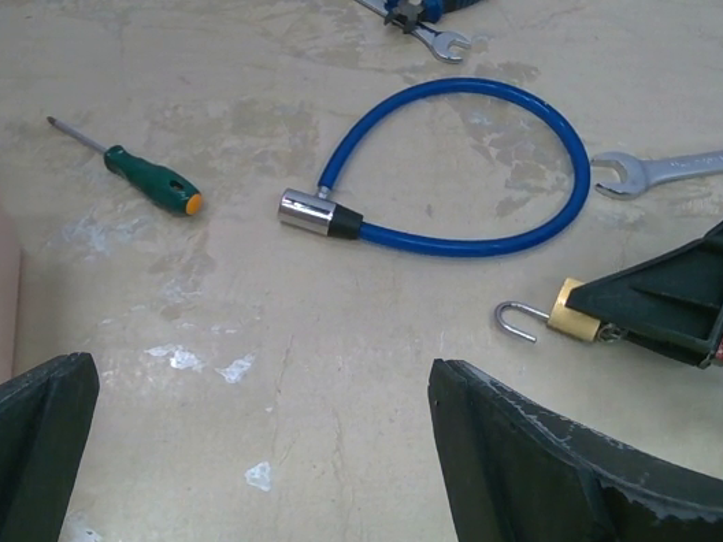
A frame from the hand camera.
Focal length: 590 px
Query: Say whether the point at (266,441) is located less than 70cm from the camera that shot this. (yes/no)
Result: yes
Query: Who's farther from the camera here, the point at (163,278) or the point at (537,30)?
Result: Looks like the point at (537,30).
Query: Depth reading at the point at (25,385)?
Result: Estimated at 10.7cm.
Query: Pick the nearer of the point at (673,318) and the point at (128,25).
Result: Closer: the point at (673,318)
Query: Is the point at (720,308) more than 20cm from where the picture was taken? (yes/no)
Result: yes
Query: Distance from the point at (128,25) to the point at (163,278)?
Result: Best guess: 27.0cm.
